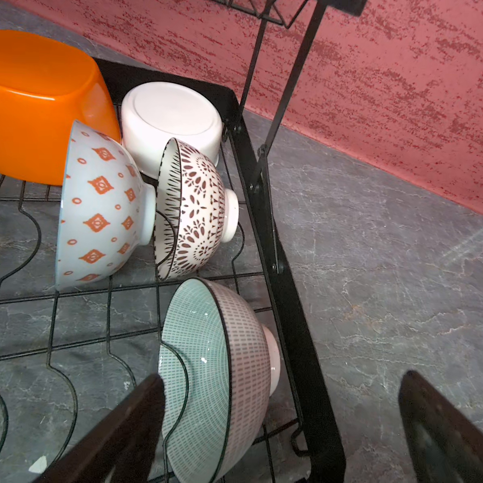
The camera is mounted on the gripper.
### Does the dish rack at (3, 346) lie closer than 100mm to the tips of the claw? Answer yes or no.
No

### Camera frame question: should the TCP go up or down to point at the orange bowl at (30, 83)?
Up

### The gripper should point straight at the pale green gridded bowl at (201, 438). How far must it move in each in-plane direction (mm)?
Left: 50mm / down: 108mm

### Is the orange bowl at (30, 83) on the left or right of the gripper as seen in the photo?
Left

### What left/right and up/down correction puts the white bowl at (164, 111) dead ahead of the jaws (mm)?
Left: 116mm / up: 67mm

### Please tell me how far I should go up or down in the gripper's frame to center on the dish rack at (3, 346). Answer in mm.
Down: 71mm

